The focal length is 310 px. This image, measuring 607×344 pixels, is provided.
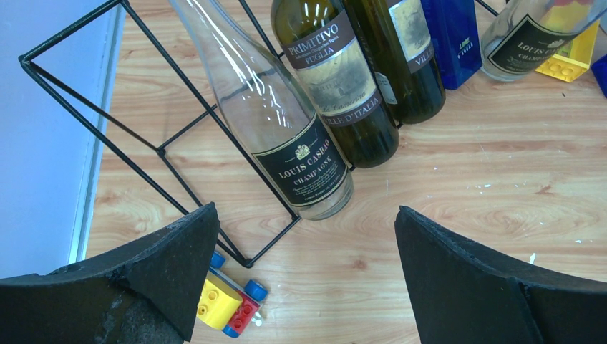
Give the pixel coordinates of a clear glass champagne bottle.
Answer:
(285,129)

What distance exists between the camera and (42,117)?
397mm

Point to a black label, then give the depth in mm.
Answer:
(528, 34), 342 mm

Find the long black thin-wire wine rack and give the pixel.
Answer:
(161, 151)

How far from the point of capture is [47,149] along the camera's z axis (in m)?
0.40

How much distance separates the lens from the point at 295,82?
0.30m

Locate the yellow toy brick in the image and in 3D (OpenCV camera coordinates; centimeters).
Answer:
[569, 61], at (34.8, -15.2, 40.9)

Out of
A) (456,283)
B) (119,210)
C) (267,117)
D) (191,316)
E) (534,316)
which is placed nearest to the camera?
(534,316)

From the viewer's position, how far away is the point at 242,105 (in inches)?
10.68

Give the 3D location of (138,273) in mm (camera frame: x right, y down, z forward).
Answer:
(-44, 25, 78)

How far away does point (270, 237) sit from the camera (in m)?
0.39

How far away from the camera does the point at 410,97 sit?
0.36 metres

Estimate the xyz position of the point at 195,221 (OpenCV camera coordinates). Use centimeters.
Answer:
(-4.4, 1.8, 11.8)

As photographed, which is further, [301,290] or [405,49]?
[301,290]

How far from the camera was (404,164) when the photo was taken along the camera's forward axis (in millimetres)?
413

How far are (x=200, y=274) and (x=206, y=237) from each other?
15 mm

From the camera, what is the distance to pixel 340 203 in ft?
1.13

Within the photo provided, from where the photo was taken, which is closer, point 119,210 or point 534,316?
point 534,316

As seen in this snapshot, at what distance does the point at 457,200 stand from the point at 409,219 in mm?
309

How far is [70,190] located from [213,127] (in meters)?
0.23

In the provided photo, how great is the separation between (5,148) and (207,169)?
8.65 inches
